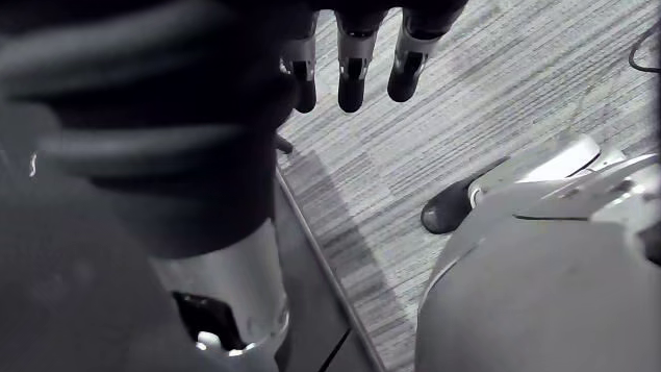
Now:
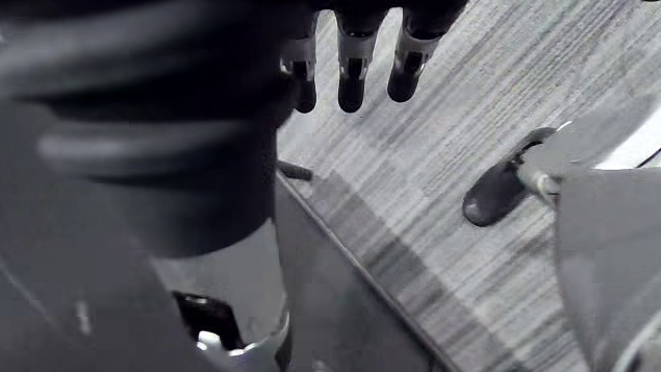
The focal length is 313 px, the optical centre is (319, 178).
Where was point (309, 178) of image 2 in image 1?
[289, 151]
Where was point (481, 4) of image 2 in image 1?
[487, 31]
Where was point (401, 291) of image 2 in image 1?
[346, 275]
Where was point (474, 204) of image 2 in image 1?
[432, 212]
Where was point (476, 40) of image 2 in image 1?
[475, 62]
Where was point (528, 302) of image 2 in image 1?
hidden
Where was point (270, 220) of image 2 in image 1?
on the gripper
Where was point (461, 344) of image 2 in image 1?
[387, 336]
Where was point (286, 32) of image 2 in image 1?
on the gripper
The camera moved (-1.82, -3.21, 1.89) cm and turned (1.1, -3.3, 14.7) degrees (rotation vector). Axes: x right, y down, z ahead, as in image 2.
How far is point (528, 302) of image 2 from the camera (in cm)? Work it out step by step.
Match in image 1: hidden, so can't triangulate
Depth by eye ~ 51.0 cm
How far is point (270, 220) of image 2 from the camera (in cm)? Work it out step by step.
Match in image 1: it moves with the camera, so can't triangulate
Depth by eye ~ 7.1 cm
